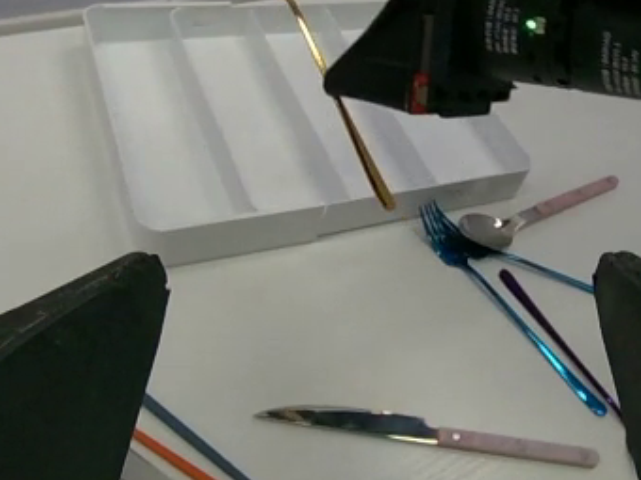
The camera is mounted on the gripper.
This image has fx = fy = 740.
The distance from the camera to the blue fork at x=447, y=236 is 600 mm.
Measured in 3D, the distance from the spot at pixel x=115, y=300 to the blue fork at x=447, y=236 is 486 mm.
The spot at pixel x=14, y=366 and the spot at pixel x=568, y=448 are 465 mm apart.
